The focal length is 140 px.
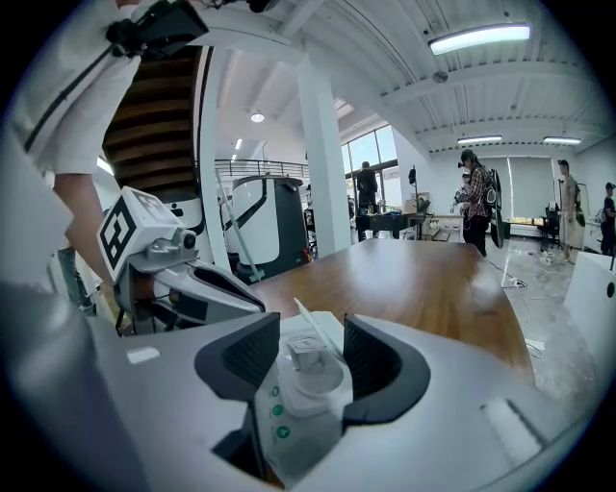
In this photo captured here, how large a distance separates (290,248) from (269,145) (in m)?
7.045

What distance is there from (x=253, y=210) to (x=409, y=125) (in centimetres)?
382.4

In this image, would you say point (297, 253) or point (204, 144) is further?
point (297, 253)

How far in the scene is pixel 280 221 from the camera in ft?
4.382

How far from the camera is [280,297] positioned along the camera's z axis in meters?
0.337

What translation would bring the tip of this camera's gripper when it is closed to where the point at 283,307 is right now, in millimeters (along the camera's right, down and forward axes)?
(-50, 85, 191)

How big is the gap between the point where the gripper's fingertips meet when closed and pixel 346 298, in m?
0.224

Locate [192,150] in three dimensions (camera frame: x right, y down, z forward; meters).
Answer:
(-1.597, -1.277, 1.460)

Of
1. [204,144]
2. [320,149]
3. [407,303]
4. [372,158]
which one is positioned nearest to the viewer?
[407,303]

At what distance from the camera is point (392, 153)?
16.639 feet

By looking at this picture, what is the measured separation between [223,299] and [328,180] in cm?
109.7

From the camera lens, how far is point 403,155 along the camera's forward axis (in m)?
4.557

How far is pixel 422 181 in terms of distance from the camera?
4330 millimetres

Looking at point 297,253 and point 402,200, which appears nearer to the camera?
point 297,253

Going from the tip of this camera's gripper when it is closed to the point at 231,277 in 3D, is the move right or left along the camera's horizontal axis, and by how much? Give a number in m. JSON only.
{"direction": "left", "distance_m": 0.089}

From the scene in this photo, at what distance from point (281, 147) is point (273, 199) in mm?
6962

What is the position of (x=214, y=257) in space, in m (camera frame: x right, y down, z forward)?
(-0.625, 0.088, 0.847)

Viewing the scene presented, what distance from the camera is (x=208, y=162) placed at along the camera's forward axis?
757 mm

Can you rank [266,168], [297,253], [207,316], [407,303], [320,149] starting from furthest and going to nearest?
[266,168], [297,253], [320,149], [407,303], [207,316]

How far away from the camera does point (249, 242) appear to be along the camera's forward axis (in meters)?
1.249

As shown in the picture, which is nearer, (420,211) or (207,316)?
(207,316)

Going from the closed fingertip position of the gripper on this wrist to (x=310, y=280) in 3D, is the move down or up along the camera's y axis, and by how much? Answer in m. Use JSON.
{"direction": "down", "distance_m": 0.054}

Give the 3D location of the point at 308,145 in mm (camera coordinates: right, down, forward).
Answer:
(-13, -859, 1130)

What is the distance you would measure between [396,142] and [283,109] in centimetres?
495.4

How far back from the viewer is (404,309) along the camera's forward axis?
22.7 cm

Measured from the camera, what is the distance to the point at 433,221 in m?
4.118

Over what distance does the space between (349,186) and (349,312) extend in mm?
7855
